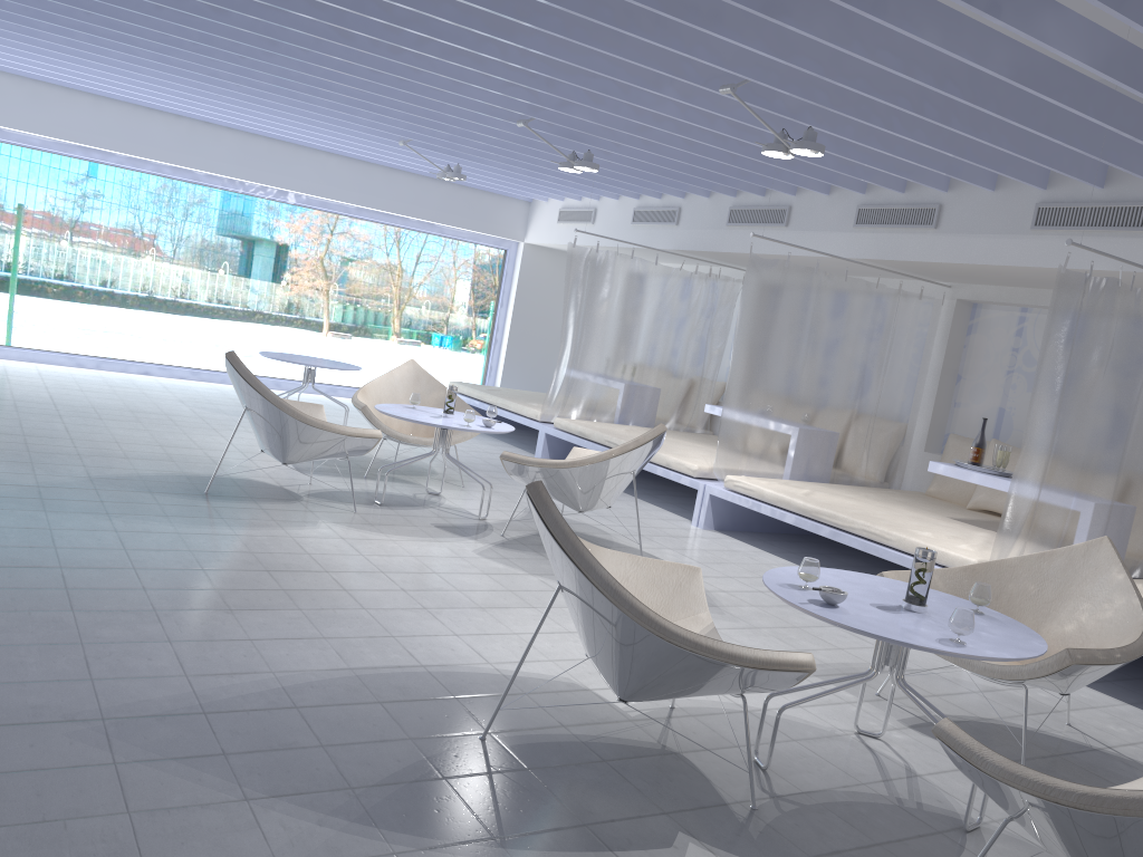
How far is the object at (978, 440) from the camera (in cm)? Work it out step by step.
Edges: (984, 417), (975, 465)
Real size ≈ 30.1 cm
Size in pixels = √((984 − 975)² + (465 − 417)²) = 49 px
Focal length ≈ 990 px
Depth = focal length × real size ÷ size in pixels = 990 × 30.1 ÷ 49 = 608.1 cm
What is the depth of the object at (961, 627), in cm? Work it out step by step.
Edges: (961, 608), (961, 642)
Real size ≈ 9.3 cm
Size in pixels = 642 − 608 = 34 px
Depth = focal length × real size ÷ size in pixels = 990 × 9.3 ÷ 34 = 270.8 cm
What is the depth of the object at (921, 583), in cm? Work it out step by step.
Edges: (926, 547), (914, 611)
Real size ≈ 19.7 cm
Size in pixels = √((926 − 914)² + (611 − 547)²) = 65 px
Depth = focal length × real size ÷ size in pixels = 990 × 19.7 ÷ 65 = 300.0 cm
